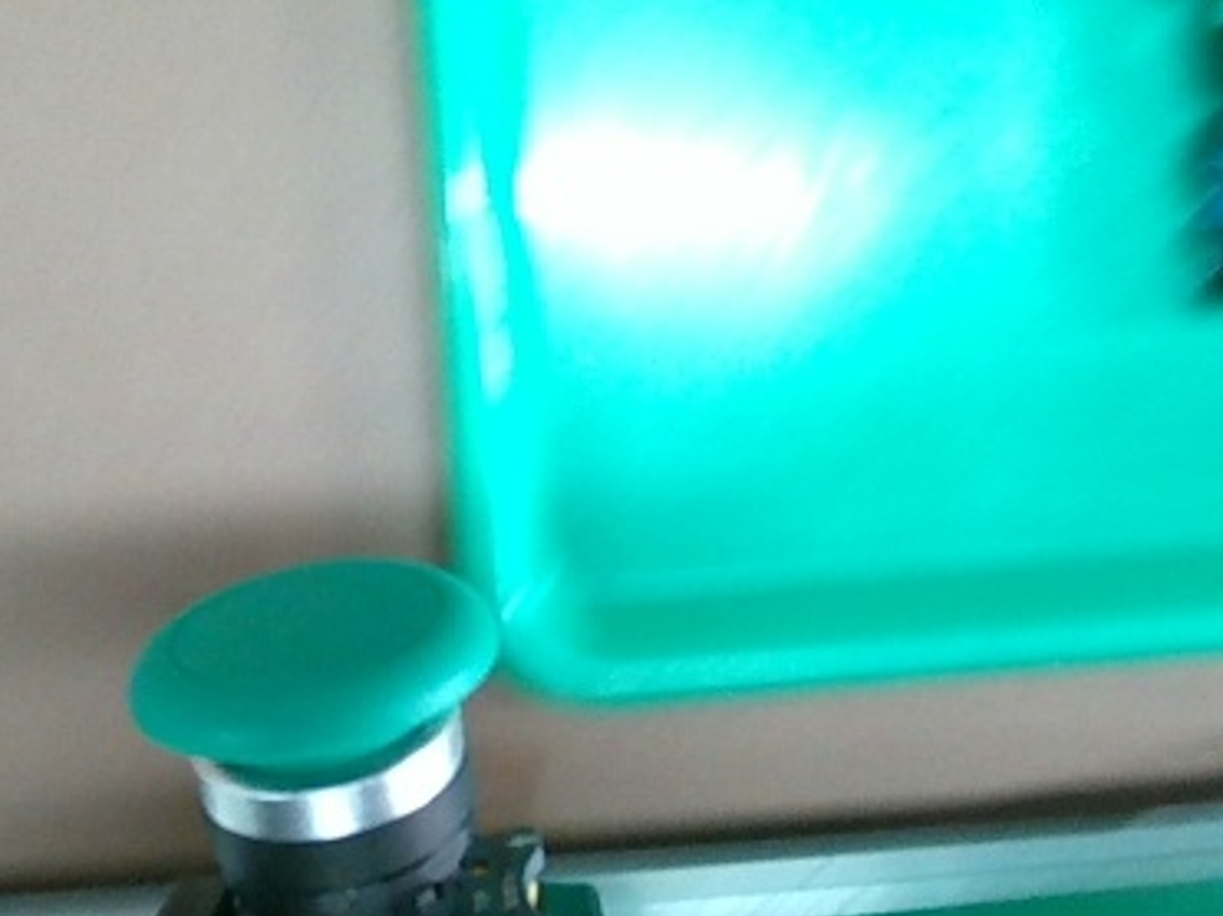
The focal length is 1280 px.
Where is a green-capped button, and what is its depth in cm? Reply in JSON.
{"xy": [295, 680], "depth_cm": 13.5}
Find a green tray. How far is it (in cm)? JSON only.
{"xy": [845, 367], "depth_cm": 29.0}
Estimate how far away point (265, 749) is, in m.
0.13
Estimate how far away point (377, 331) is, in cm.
28.4
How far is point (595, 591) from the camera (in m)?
0.29
